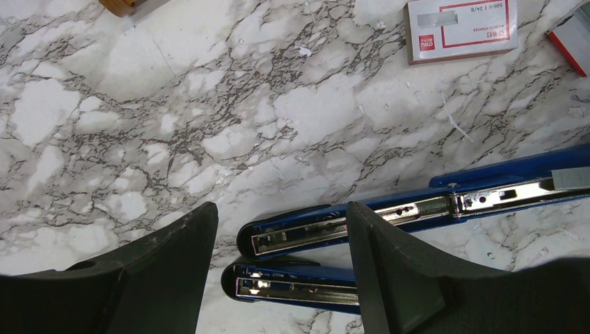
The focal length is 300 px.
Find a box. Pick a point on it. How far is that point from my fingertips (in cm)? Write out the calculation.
Where the fingertips would meet: at (283, 208), depth ≈ 14.9 cm
Box: at (458, 29), depth ≈ 19.6 cm
Ahead = object depth − fingertip depth = 19.6 − 14.9 = 4.7 cm
Right of the fingertips ≈ 11.2 cm
Down from the fingertips ≈ -11.1 cm
Distance = √(ahead² + right² + down²) = √(4.7² + 11.2² + (-11.1)²) = 16.5 cm
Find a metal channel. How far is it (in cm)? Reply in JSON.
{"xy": [261, 289], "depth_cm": 19.9}
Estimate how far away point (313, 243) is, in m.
0.195
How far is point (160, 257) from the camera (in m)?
0.084
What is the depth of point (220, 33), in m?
0.214
